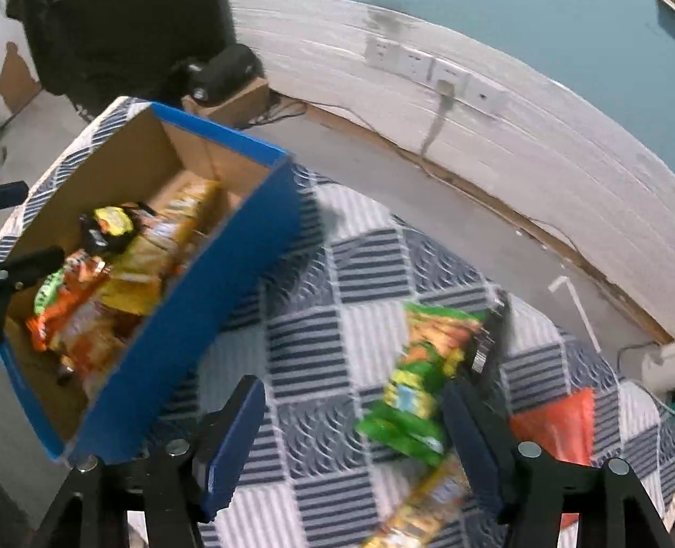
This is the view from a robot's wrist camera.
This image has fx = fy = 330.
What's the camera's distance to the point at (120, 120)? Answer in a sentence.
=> The camera is separated from the point at (120, 120) by 445 millimetres.
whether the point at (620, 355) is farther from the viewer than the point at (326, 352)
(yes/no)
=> Yes
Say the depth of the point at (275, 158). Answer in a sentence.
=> The point at (275, 158) sits 264 millimetres from the camera.
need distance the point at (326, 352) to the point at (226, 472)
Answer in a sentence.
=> The direct distance between the point at (326, 352) and the point at (226, 472) works out to 216 millimetres.
